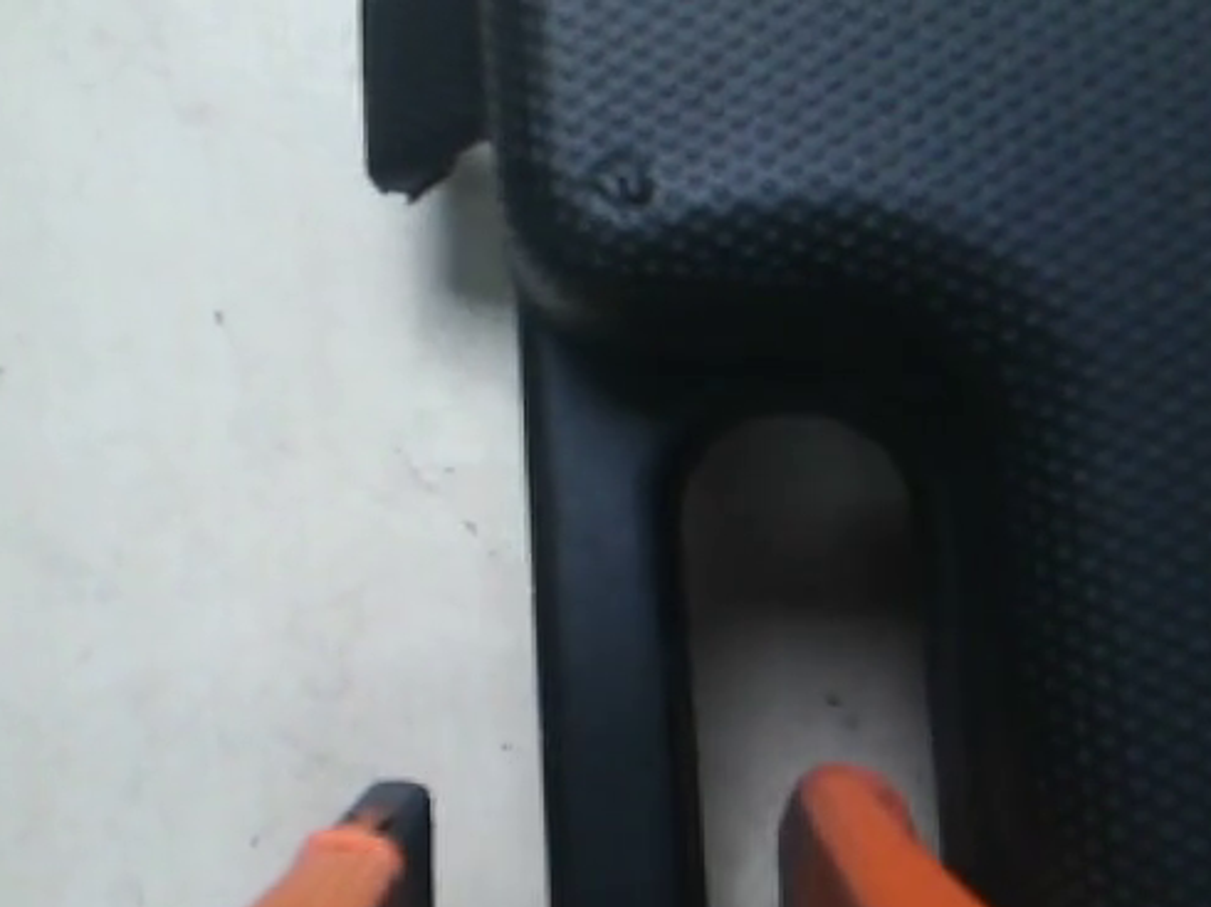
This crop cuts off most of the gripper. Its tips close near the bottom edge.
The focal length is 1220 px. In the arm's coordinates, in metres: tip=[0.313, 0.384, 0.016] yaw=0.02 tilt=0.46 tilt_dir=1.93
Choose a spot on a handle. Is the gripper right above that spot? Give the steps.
Handle: at (614, 621)
Where the gripper would land: (616, 862)
Gap right in the image: about 0.002 m
Gap up in the image: about 0.023 m
Image right, in the arm's axes = (cos(yaw), sin(yaw)) = (cos(0.02), sin(0.02)) = (1.000, 0.020)
Image up, in the arm's axes = (-sin(yaw), cos(yaw)) = (-0.020, 1.000)
Move = gap right * image right + gap up * image up = 0.002 * (1.000, 0.020) + 0.023 * (-0.020, 1.000) = (0.002, 0.023) m
New position = tip + move = (0.313, 0.384) + (0.002, 0.023) = (0.315, 0.407) m
Length of the move = sqrt(0.002^2 + 0.023^2) = 0.023 m
Lined up (within 0.02 m)? 0.023 >= 0.02, so no
